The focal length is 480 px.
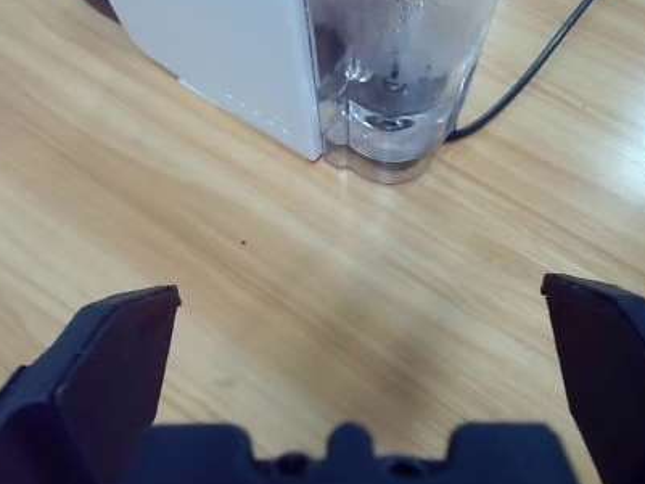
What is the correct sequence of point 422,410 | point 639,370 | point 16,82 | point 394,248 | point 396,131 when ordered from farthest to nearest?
point 16,82 → point 394,248 → point 396,131 → point 422,410 → point 639,370

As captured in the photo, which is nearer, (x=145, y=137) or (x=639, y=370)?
(x=639, y=370)

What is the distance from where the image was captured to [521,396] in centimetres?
26.2

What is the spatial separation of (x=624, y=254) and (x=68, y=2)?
18.14 inches

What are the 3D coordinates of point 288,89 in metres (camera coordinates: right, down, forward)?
(-0.019, -0.086, 0.288)

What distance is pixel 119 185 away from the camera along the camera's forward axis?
13.52 inches

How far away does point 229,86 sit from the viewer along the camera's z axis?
33.2 cm

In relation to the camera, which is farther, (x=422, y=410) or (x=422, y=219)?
(x=422, y=219)

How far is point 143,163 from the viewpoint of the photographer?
35.0cm

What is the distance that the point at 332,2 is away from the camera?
0.223 metres

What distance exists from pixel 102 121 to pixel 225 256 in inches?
5.73

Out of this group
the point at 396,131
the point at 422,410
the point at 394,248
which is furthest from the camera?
the point at 394,248

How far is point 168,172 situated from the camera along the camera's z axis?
13.59 inches

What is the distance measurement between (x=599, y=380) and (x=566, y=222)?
0.247 metres

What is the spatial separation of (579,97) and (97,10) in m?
0.377

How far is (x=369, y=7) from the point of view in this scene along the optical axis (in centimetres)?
21.4

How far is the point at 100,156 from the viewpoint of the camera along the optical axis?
1.165ft

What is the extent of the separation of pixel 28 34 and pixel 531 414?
462 millimetres

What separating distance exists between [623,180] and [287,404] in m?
0.265

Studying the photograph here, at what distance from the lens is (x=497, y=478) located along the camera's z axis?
0.048 meters

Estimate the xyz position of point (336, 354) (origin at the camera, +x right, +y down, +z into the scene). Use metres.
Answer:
(0.009, 0.067, 0.280)

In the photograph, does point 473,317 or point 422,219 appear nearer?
point 473,317

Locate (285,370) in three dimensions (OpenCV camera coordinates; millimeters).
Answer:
(-22, 76, 278)
